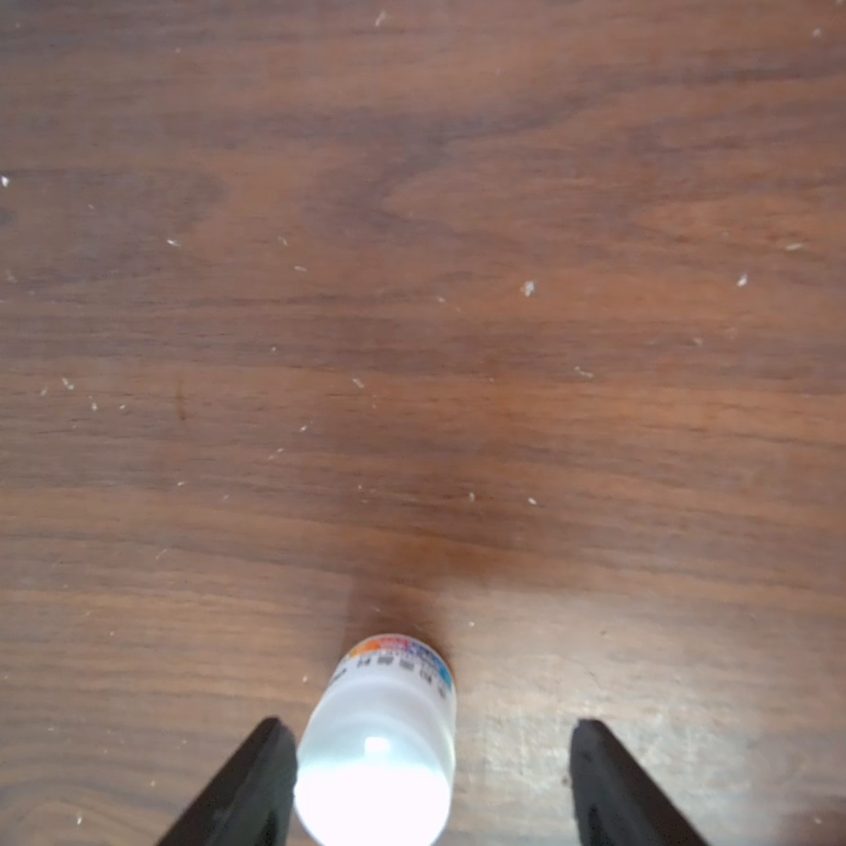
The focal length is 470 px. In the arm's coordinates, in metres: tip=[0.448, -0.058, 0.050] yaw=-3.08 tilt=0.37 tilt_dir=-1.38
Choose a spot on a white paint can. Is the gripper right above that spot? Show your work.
White paint can: at (378, 739)
Going straight down, the gripper lands at: (431, 659)
Offset right in the picture ≈ -0.009 m
Offset up in the picture ≈ -0.006 m
Picture right, in the arm's axes = (cos(yaw), sin(yaw)) = (cos(-3.08), sin(-3.08)) = (-0.998, -0.062)
Picture up, in the arm's axes = (-sin(yaw), cos(yaw)) = (0.062, -0.998)
Move = offset right × picture right + offset up × picture up = -0.009 × (-0.998, -0.062) + (-0.006) × (0.062, -0.998) = (0.009, 0.007) m
Target = tip + move = (0.448, -0.058) + (0.009, 0.007) = (0.457, -0.051) m
Length of the move = √(0.009² + 0.007²) = 0.011 m
Lined up (within 0.02 m)? 0.011 < 0.02, so yes
